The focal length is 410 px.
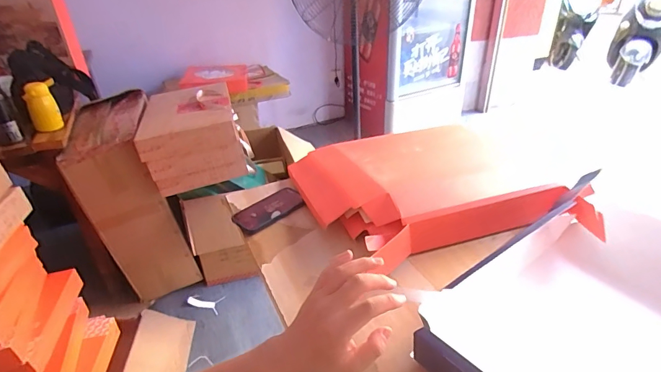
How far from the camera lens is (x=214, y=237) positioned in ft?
5.227

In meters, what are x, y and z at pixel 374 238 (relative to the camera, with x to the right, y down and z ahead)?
(0.078, 0.094, 0.729)

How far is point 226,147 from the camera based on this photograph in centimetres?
143.5

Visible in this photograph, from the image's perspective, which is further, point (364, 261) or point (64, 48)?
point (64, 48)

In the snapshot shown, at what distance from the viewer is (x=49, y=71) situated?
4.750 ft

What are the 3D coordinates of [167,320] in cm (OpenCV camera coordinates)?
(-64.7, 53.4, 161.1)

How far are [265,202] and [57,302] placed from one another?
0.811 metres

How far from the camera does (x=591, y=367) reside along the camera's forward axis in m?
0.581

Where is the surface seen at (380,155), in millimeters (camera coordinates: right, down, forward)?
(124, -75, 1014)

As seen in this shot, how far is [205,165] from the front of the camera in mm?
1476

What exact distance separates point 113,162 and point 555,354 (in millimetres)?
1374

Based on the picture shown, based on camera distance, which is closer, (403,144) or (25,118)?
(403,144)

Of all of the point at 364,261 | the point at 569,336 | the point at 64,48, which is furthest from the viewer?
the point at 64,48

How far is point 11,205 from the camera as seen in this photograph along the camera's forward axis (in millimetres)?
1100

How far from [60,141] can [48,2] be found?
2.551 feet

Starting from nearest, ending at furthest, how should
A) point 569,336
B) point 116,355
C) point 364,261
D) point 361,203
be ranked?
1. point 364,261
2. point 569,336
3. point 361,203
4. point 116,355

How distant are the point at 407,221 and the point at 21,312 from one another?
107.7 centimetres

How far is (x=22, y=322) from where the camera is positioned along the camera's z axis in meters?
1.090

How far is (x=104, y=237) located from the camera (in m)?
1.534

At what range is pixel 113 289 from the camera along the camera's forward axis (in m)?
1.793

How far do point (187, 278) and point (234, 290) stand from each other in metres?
0.212
